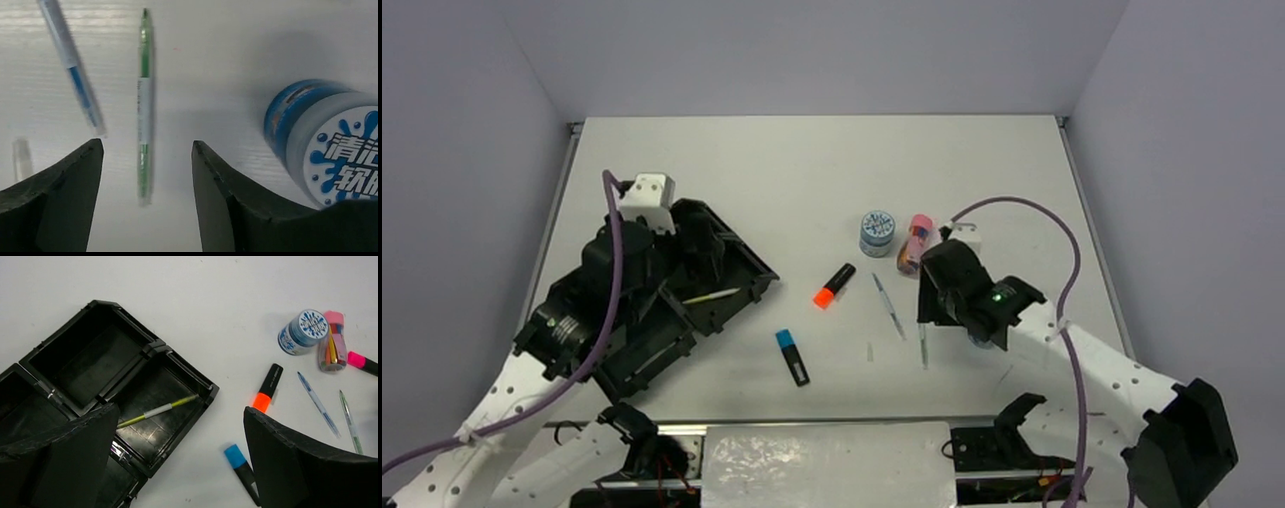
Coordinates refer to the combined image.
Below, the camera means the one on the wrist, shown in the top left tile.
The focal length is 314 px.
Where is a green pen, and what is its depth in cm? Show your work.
Position in the image: (144, 103)
Opposite edges: (144, 205), (147, 9)
Size in pixels = sqrt((147 - 144)^2 + (205 - 9)^2) = 196 px
Actual size: about 14.7 cm
Distance from the camera = focal length * actual size / size in pixels = 314 * 14.7 / 196 = 23.6 cm
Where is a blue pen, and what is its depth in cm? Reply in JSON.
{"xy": [59, 34], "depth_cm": 21.6}
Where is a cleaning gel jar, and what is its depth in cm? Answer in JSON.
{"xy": [342, 145], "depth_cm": 15.0}
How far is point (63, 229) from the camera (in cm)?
9.0
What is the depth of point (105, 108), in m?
0.23
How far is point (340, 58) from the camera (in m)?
0.21
